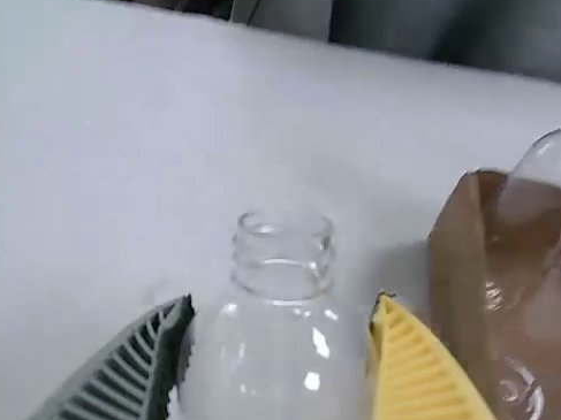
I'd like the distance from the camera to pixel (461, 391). around 9.6 cm
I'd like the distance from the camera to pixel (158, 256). around 27.8 cm
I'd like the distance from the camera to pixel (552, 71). around 39.9 cm
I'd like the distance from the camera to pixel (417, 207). around 32.5 cm
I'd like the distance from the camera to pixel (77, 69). around 38.5 cm
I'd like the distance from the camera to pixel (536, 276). around 29.1 cm
